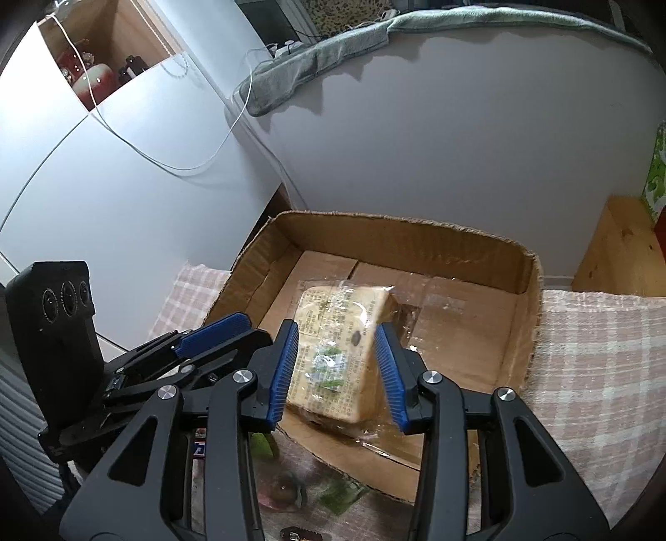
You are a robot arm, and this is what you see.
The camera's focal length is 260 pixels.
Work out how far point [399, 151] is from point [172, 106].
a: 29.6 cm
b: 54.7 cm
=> b
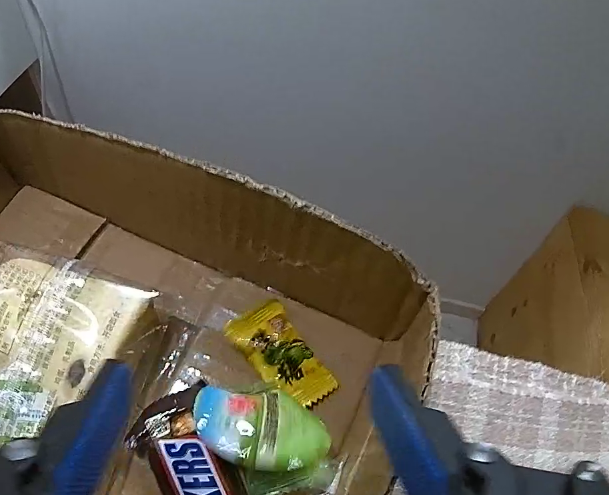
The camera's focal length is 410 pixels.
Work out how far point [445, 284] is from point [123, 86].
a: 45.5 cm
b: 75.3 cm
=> b
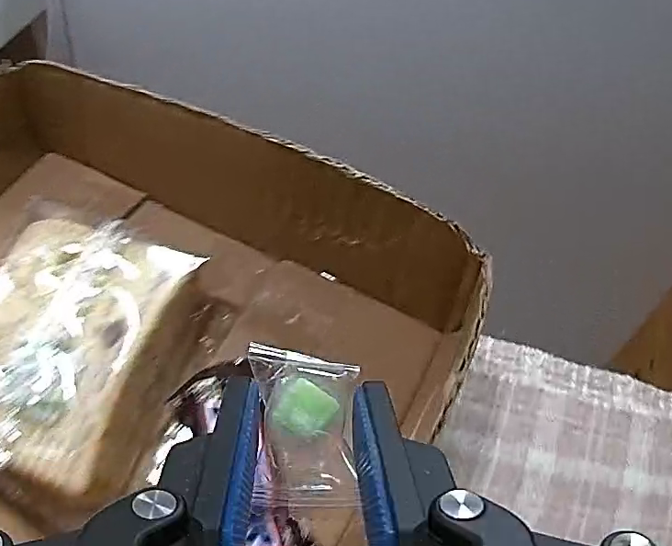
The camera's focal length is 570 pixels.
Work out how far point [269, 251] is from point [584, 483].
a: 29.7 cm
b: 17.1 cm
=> b
